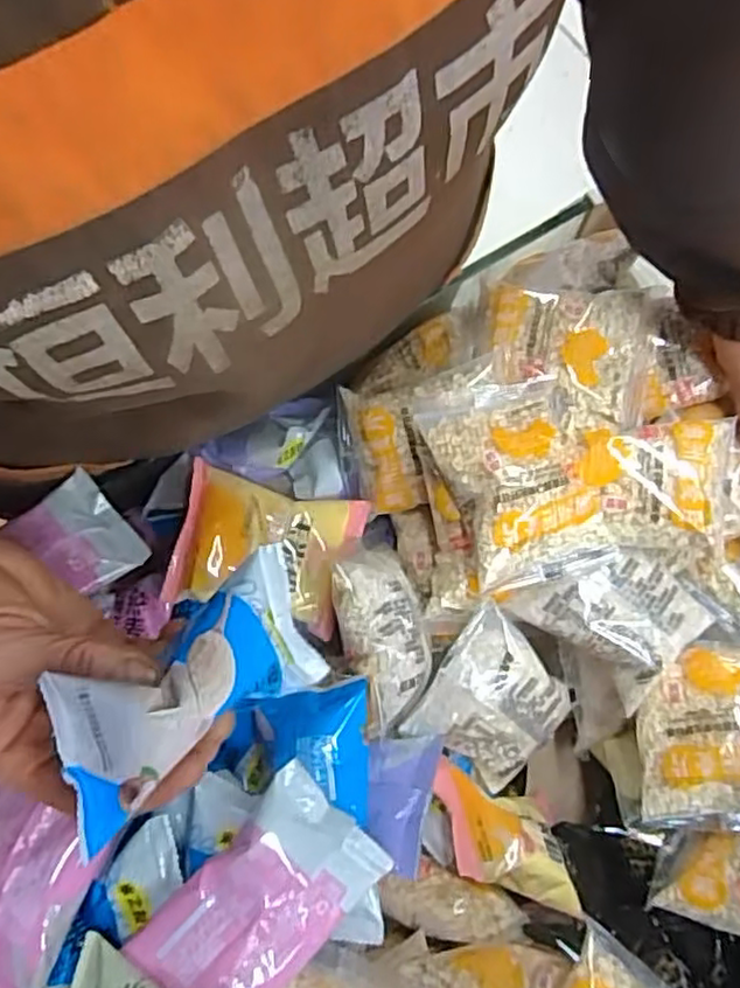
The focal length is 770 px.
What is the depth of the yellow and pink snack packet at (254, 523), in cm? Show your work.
Edge pixels: (190, 487), (364, 531)
Actual size ~ 9.9 cm
Size in pixels = sqrt((364 - 190)**2 + (531 - 487)**2) = 179 px
Depth = focal length * actual size / size in pixels = 770 * 9.9 / 179 = 42.6 cm
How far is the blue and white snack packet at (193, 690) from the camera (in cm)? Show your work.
Edge pixels: (281, 545), (84, 860)
Actual size ~ 13.6 cm
Size in pixels = sqrt((281 - 84)**2 + (860 - 545)**2) = 372 px
Depth = focal length * actual size / size in pixels = 770 * 13.6 / 372 = 28.2 cm
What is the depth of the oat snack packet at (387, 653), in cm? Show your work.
Edge pixels: (356, 547), (397, 724)
Actual size ~ 9.6 cm
Size in pixels = sqrt((397 - 356)**2 + (724 - 547)**2) = 182 px
Depth = focal length * actual size / size in pixels = 770 * 9.6 / 182 = 40.6 cm
